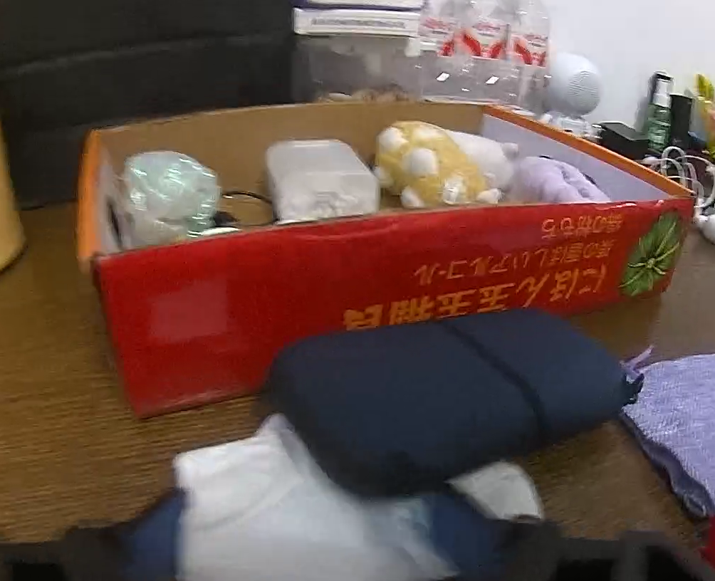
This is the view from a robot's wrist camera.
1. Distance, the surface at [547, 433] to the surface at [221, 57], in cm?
About 37 centimetres.
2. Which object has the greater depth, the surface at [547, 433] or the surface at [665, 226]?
The surface at [665, 226].
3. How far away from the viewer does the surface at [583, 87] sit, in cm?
About 56 centimetres.
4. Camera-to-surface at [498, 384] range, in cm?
About 17 centimetres.
